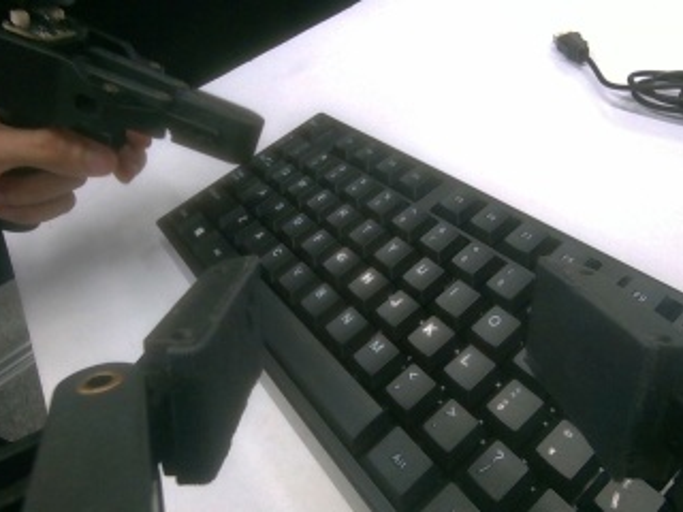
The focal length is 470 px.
camera distance: the spot at (366, 393) less than the spot at (419, 41)? Return a boolean. -> true
What depth does the camera see the spot at (24, 48) at? -> 18.4 centimetres
How far is the spot at (628, 103) from where the picture was taken? -> 26.8 centimetres
depth from camera for the spot at (639, 282) -> 16.2 centimetres
